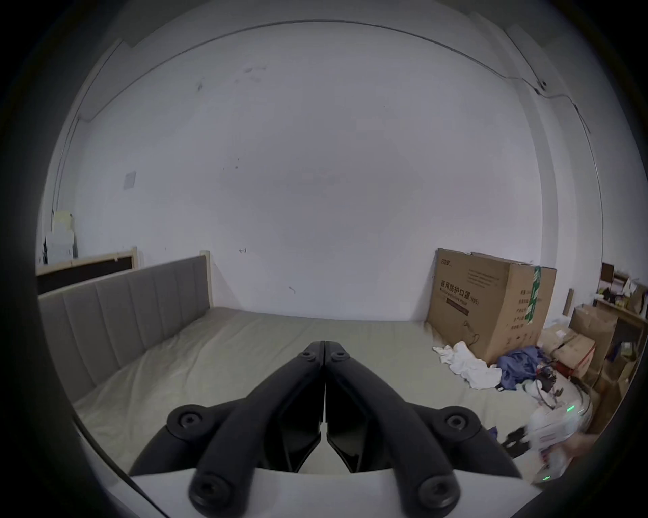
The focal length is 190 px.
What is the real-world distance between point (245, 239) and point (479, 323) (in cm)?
137.0

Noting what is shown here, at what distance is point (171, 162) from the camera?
41.97 inches

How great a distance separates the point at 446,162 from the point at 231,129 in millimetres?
1511

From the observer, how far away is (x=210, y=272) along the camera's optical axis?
1.164 meters

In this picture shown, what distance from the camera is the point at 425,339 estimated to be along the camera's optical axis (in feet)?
2.989

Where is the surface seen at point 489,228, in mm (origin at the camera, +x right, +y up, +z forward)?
(1242, 238, 1081)

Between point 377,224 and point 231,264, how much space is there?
966mm

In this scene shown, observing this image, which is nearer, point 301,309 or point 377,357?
point 377,357

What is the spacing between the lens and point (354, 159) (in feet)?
3.476

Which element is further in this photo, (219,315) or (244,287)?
(244,287)

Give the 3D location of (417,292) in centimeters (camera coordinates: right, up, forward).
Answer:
(61.9, -21.6, 116.2)

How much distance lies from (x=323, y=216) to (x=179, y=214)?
41.87 inches

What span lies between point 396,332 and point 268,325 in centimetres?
73.5

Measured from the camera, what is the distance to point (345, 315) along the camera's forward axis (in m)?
1.190

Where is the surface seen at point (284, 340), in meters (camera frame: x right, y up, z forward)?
(-0.196, -0.398, 0.872)

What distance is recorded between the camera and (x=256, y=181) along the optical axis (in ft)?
3.577

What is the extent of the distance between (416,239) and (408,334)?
583mm

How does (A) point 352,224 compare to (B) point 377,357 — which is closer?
(B) point 377,357

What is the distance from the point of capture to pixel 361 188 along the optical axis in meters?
1.084

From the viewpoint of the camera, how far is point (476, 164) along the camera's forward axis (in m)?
1.019

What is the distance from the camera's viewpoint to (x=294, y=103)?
1.006 meters
